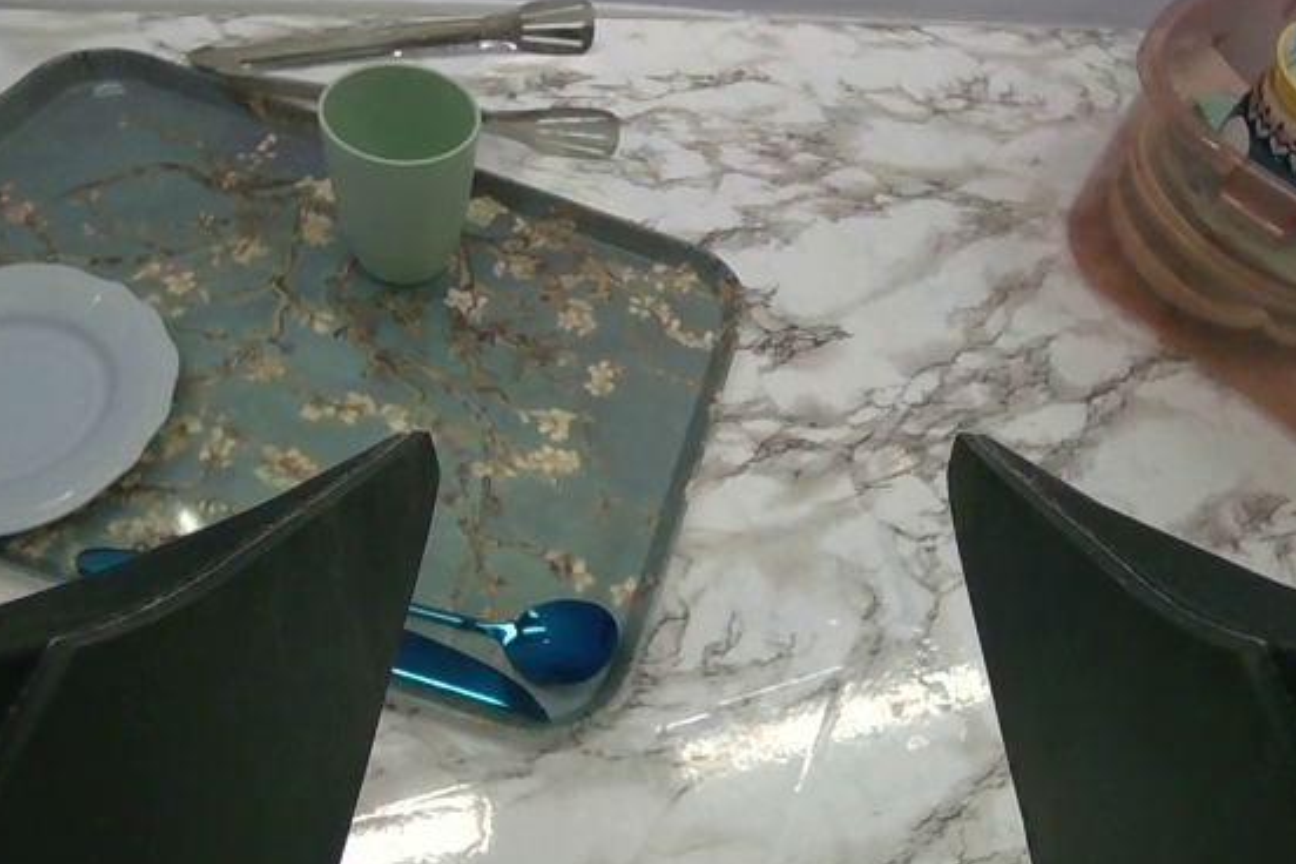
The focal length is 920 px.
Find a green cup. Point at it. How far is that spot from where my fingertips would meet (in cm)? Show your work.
Where the fingertips would meet: pixel (689, 456), depth ≈ 14.9 cm
Green cup: pixel (402, 127), depth ≈ 49.8 cm
Forward = object depth − fingertip depth = 49.8 − 14.9 = 34.9 cm
Right of the fingertips ≈ -17.1 cm
Down from the fingertips ≈ -13.4 cm
Total distance = √(forward² + right² + down²) = √(34.9² + (-17.1)² + (-13.4)²) = 41.1 cm
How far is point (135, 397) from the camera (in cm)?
43.2
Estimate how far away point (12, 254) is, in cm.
47.9
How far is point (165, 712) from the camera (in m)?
0.08
